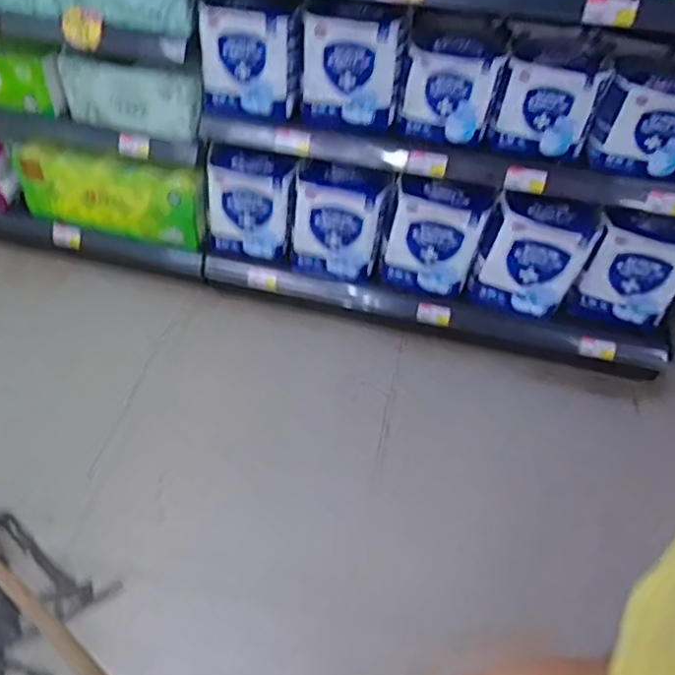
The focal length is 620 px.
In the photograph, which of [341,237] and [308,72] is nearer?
[308,72]

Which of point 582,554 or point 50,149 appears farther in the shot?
point 582,554

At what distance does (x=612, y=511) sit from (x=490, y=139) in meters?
1.156

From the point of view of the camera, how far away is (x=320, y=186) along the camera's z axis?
5.146ft

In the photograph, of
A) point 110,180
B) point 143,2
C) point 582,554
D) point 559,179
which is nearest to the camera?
point 143,2

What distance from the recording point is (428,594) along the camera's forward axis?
5.971 feet

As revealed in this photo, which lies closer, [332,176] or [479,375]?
[332,176]

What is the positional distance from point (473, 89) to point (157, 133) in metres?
0.820

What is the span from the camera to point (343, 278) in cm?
176.1

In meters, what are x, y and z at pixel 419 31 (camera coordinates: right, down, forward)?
(0.208, -0.781, 1.532)

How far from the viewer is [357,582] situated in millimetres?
1781

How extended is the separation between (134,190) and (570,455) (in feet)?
4.906

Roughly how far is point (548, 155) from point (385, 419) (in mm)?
865

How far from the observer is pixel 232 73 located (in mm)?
1383

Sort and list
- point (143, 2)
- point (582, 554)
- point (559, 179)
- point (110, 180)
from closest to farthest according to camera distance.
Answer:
1. point (143, 2)
2. point (559, 179)
3. point (110, 180)
4. point (582, 554)

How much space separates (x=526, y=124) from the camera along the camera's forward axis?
56.90 inches

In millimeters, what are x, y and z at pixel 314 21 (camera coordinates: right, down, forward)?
(-51, -688, 1284)

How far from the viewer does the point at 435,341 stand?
1.885 metres

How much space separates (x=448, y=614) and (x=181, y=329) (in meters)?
1.121

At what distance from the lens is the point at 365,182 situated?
61.24 inches

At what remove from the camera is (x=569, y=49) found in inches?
65.50

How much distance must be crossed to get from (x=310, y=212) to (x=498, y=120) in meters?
0.513

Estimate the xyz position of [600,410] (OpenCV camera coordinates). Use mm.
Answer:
(779, 211, 1946)
